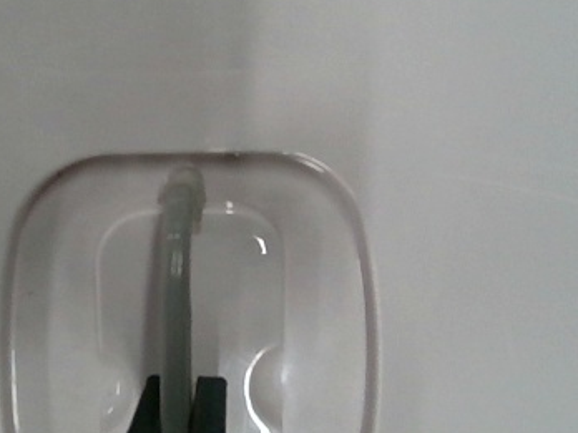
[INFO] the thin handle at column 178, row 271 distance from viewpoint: 16.2 centimetres
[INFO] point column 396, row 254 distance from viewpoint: 17.6 centimetres
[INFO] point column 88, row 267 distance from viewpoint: 17.0 centimetres
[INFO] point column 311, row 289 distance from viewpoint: 17.7 centimetres
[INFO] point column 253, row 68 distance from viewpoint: 16.2 centimetres
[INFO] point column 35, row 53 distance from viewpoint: 15.7 centimetres
